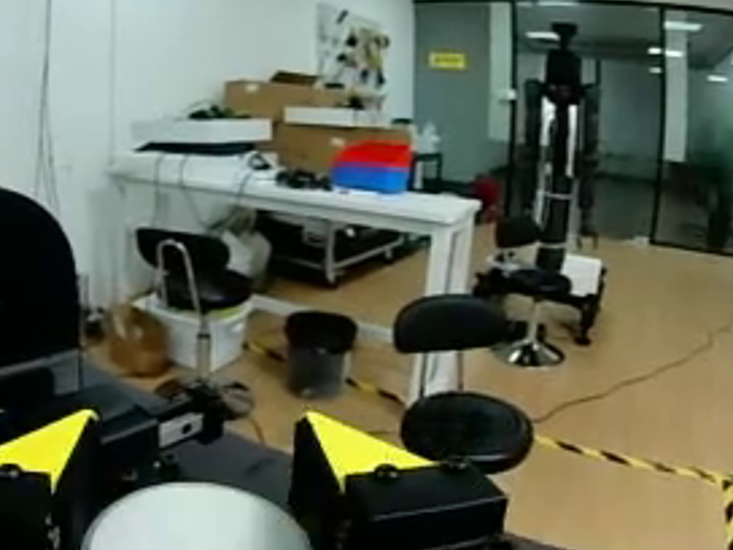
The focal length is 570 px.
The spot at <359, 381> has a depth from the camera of 2234 millimeters.
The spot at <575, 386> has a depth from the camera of 2320 millimeters.
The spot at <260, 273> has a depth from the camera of 3127 millimeters.
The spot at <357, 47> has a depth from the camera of 4499 millimeters.
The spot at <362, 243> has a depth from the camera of 3551 millimeters.
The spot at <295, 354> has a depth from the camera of 2054 millimeters.
